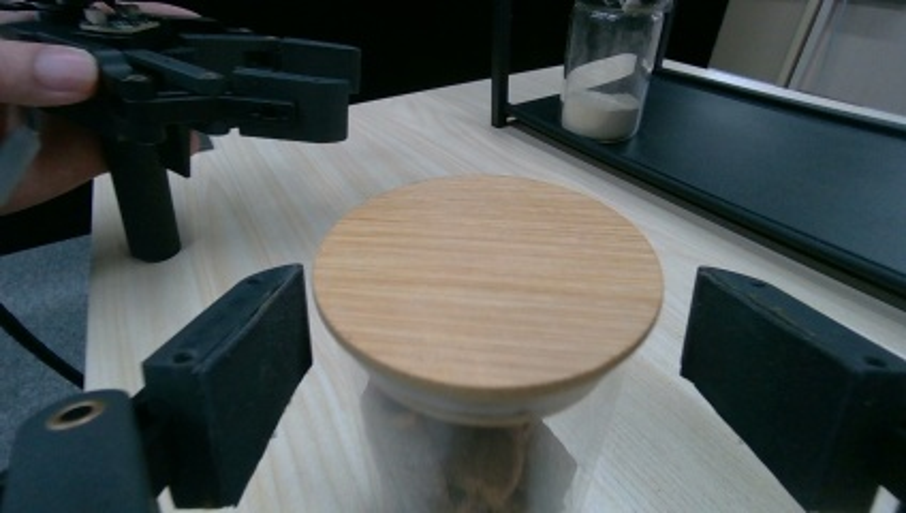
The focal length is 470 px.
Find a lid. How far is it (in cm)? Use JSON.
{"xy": [486, 283], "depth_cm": 8.5}
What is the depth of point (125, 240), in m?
0.257
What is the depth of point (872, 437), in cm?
6.2
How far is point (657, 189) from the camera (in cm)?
29.6
